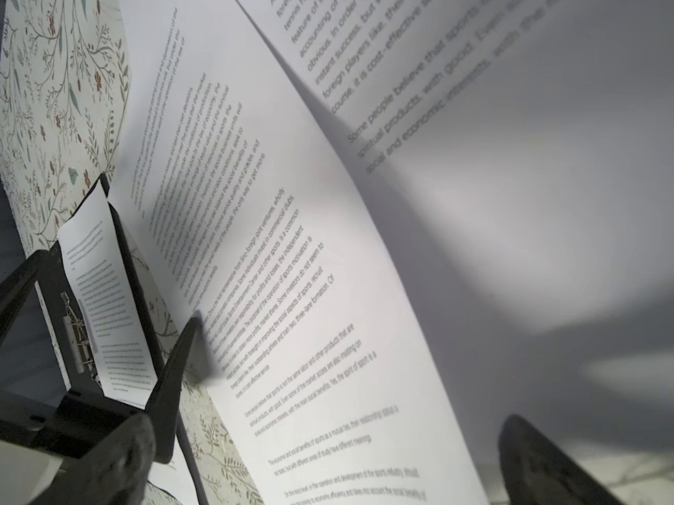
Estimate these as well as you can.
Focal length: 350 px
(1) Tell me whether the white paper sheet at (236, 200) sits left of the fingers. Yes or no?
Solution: Yes
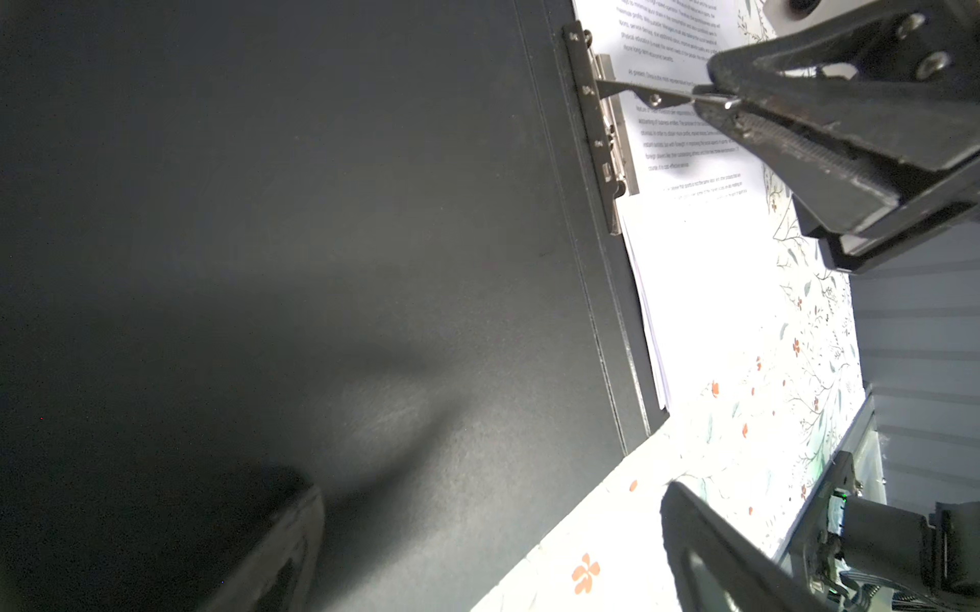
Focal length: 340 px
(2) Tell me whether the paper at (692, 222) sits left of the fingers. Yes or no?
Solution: No
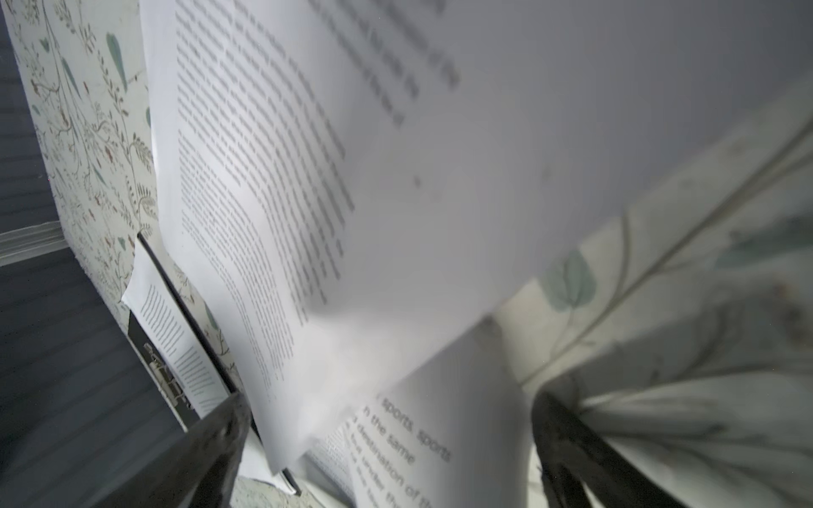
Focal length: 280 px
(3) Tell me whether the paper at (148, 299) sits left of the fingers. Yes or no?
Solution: Yes
